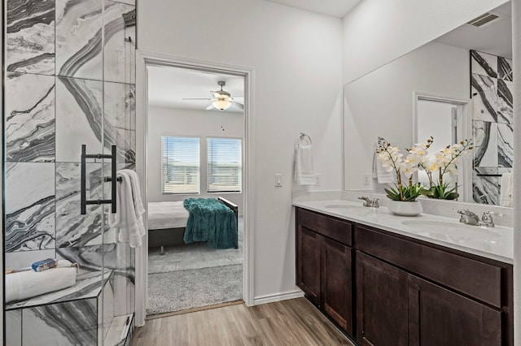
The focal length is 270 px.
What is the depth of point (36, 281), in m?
1.08
